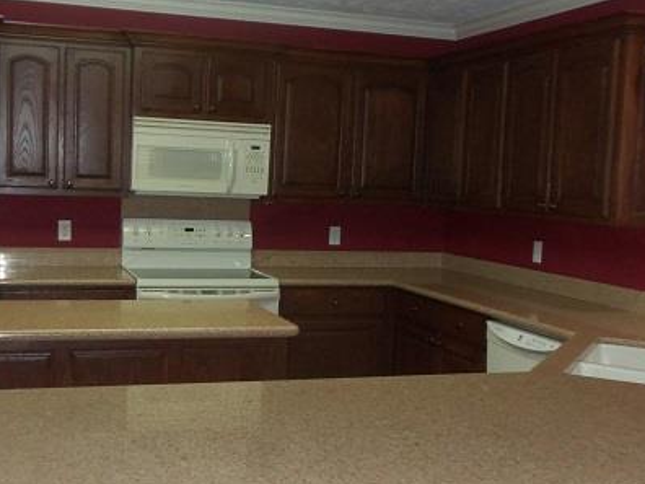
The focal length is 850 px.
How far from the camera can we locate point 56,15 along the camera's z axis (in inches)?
179

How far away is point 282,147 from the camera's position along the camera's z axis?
15.7 feet

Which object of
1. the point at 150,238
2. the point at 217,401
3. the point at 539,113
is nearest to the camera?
the point at 217,401

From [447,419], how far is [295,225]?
11.5 ft

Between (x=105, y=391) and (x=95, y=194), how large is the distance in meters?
2.75

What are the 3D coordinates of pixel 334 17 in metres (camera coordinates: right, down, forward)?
(0.07, -1.32, 5.05)

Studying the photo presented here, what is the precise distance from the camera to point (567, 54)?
390 centimetres

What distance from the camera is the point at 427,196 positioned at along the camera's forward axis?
507 centimetres

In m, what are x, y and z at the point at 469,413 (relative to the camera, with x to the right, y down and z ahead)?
(0.31, 0.36, 1.82)

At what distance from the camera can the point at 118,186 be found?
4473 mm

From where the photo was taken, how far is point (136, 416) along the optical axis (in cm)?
169

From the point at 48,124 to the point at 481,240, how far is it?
259cm

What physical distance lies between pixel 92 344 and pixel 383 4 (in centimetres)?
273

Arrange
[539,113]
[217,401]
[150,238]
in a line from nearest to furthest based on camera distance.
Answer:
1. [217,401]
2. [539,113]
3. [150,238]

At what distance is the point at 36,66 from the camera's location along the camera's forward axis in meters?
4.28

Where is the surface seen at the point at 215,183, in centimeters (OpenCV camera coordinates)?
(-58, -32, 462)

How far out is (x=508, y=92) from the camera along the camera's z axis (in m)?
4.33

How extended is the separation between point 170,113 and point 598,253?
2.29 m

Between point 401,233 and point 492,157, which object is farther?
point 401,233

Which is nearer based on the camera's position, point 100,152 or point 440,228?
point 100,152

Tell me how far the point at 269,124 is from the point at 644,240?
2.01 meters

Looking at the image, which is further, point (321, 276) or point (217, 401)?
point (321, 276)

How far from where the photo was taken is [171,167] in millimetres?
4515
